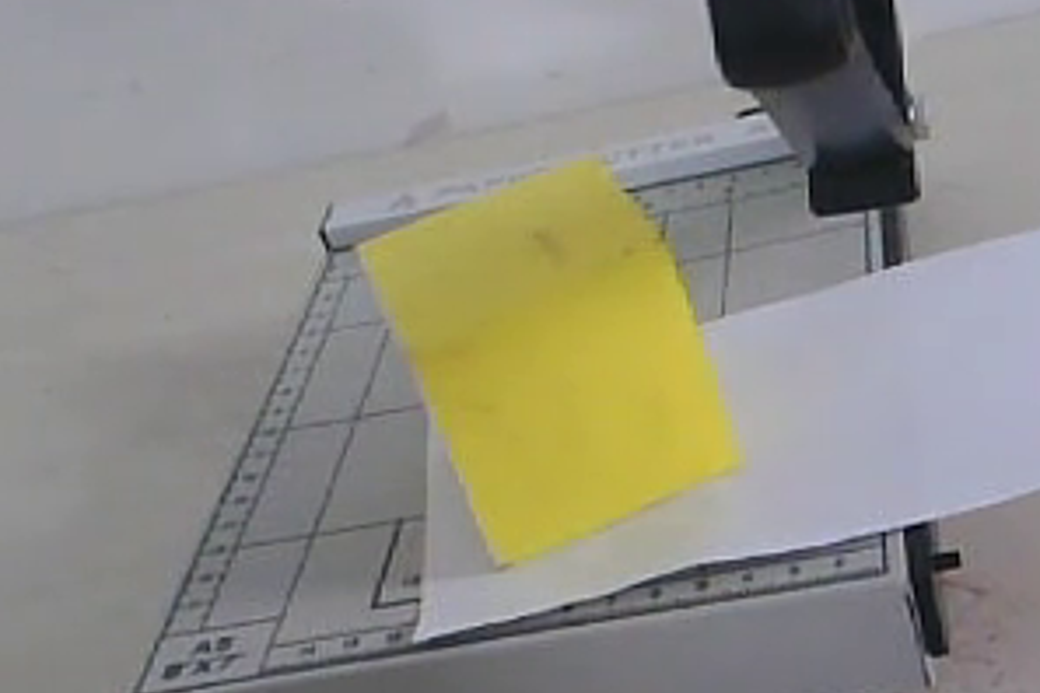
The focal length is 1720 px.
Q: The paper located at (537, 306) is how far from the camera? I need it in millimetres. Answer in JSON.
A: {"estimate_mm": 362}
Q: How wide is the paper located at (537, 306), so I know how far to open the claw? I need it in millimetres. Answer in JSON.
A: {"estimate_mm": 60}
